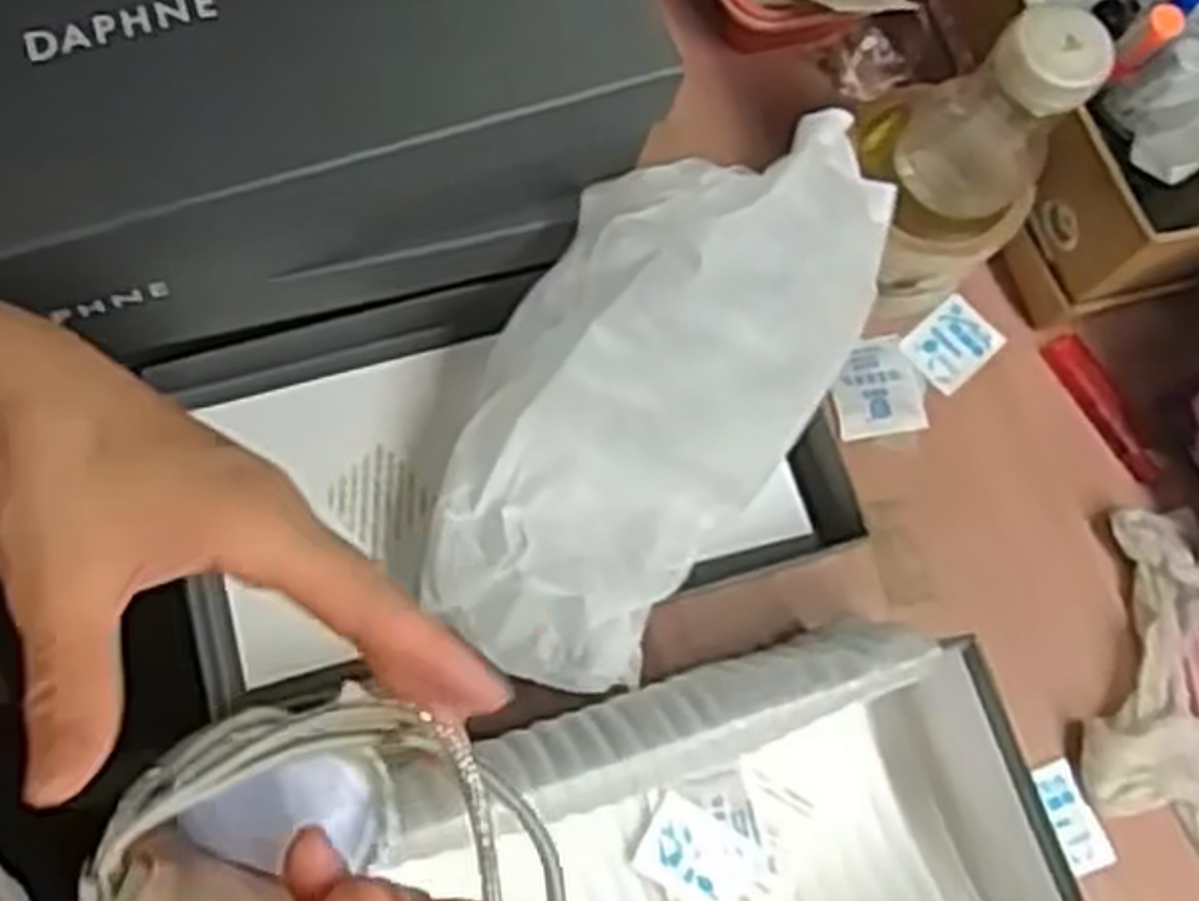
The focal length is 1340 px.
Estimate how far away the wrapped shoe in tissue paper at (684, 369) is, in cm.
56.5
